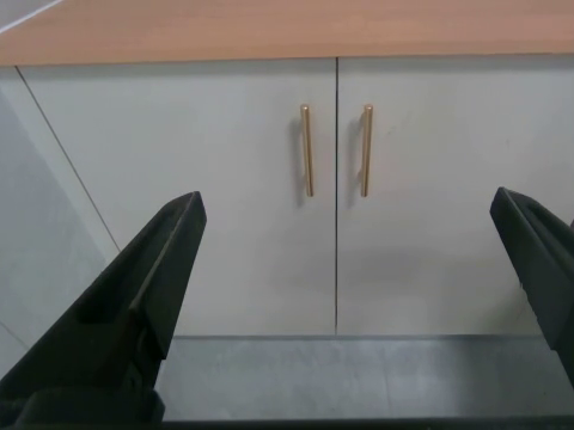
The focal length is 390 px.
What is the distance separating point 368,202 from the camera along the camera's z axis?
0.606m

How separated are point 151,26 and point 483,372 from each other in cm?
96.7

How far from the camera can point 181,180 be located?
0.601 meters

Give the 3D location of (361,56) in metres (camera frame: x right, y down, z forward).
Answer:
(0.087, -0.186, 0.450)

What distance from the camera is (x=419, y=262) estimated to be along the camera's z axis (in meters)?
0.699

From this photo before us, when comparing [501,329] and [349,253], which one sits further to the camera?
[501,329]

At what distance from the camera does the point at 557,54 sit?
426 mm

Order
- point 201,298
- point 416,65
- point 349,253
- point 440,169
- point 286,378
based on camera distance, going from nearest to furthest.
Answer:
point 416,65 < point 440,169 < point 349,253 < point 201,298 < point 286,378

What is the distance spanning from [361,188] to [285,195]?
0.121 meters

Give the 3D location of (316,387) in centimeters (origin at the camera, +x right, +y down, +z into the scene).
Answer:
(6.8, 40.9, 90.9)

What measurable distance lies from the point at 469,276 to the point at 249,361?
0.564 m

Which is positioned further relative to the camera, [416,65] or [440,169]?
[440,169]

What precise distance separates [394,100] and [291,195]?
0.211 m

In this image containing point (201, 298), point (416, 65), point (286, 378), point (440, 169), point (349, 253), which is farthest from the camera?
point (286, 378)

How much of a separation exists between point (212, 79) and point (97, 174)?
0.248 metres

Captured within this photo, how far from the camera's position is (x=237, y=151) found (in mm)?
556

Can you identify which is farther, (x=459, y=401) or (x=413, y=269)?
(x=459, y=401)

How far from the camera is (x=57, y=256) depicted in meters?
0.622

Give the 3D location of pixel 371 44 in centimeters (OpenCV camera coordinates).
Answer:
(9.4, -19.2, 43.0)

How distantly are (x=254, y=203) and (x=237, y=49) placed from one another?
0.244m

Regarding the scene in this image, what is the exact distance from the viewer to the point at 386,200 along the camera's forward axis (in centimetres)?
60.2

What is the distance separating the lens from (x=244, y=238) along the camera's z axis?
679mm

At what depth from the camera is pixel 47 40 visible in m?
0.469
